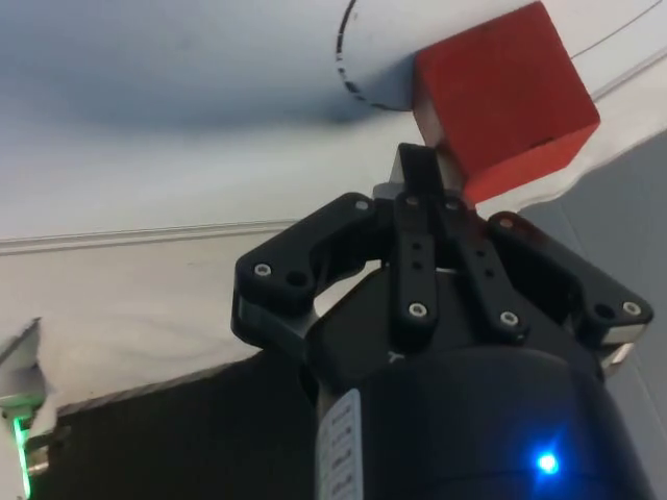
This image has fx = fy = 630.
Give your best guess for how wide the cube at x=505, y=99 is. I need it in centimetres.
4.7
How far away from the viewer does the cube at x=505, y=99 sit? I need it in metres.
0.213
